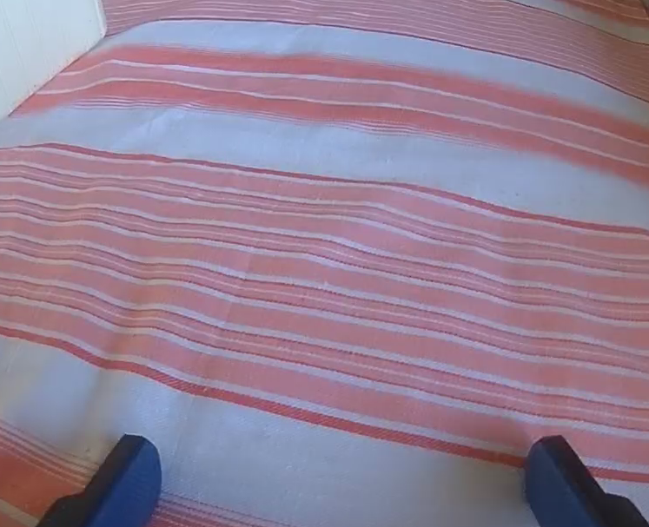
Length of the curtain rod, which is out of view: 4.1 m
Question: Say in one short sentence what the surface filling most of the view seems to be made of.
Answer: It seems to be made of woven fabric.

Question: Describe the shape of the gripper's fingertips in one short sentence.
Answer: They are blocky with rounded outer edges.

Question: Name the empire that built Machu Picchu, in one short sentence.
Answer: The Inca Empire built Machu Picchu.

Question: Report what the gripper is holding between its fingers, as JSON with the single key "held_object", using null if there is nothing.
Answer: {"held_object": null}

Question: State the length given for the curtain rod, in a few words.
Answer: 4.1 m

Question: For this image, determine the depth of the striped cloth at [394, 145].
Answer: 7.2 in

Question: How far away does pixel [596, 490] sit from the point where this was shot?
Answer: 3.2 in

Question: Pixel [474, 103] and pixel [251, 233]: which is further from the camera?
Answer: Pixel [474, 103]

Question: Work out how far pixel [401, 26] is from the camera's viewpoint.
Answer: 9.7 in

